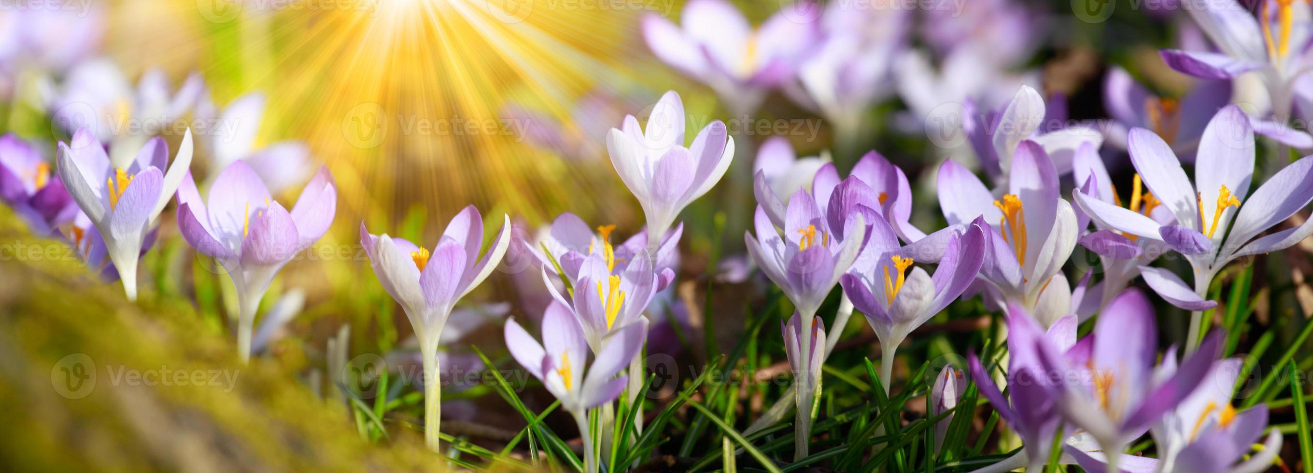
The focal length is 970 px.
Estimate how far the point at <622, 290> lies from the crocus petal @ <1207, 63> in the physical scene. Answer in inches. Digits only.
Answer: 7.3
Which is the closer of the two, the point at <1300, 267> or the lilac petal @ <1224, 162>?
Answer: lilac petal @ <1224, 162>
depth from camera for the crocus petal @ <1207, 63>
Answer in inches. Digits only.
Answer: 11.0
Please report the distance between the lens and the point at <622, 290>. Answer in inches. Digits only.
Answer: 8.8
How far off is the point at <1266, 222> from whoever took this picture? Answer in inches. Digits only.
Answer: 9.1
